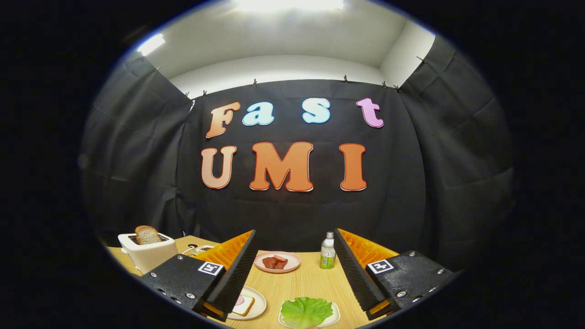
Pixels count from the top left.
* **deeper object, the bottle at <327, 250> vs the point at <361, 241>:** The bottle at <327, 250>.
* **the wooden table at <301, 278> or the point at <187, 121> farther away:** The point at <187, 121>.
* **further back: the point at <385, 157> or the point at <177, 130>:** The point at <177, 130>.
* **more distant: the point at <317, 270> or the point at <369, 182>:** The point at <369, 182>.
